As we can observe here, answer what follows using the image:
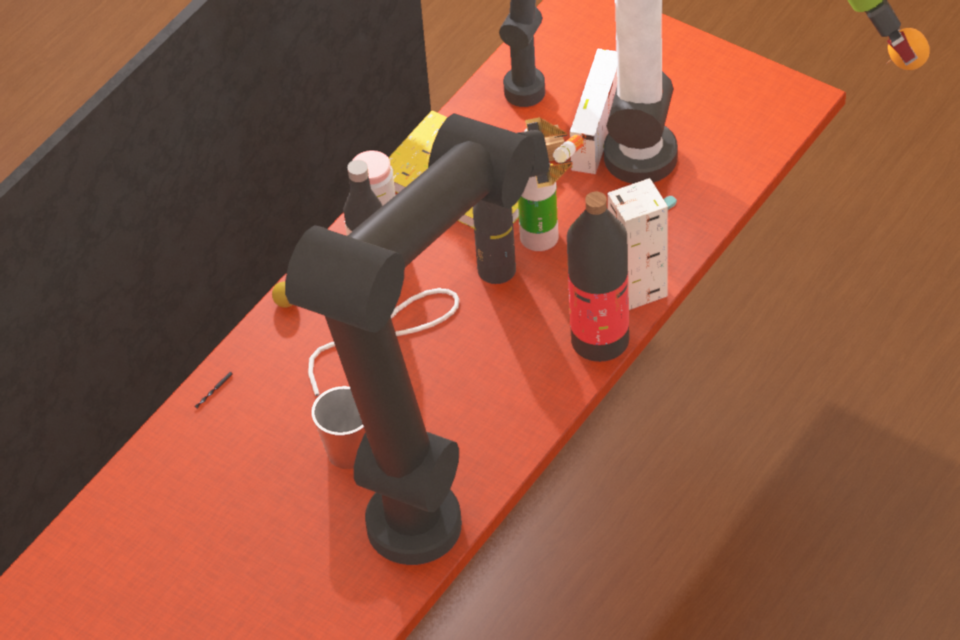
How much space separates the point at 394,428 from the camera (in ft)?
12.05

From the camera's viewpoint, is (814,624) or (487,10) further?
(487,10)

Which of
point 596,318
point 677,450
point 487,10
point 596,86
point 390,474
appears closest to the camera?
point 390,474

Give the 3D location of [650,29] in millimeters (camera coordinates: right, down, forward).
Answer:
(255, -435, 4142)

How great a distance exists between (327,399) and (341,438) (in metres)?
0.08

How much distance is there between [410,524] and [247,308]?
114.4cm

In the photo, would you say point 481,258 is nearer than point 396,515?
No

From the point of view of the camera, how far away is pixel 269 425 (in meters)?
4.09

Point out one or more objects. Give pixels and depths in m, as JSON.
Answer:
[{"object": "bottle", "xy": [598, 282], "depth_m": 3.998}, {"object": "battery", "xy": [568, 148], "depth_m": 4.033}]

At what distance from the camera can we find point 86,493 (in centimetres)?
402.8

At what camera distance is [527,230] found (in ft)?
13.96

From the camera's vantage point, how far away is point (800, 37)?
5.52 metres

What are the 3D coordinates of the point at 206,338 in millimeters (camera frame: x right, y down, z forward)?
(-480, 32, 4859)

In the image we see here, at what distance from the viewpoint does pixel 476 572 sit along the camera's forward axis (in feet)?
15.49

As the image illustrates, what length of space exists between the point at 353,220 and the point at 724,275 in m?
1.16

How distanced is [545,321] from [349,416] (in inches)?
14.02

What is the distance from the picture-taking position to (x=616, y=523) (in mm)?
4774

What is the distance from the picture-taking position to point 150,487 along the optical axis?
4029 millimetres
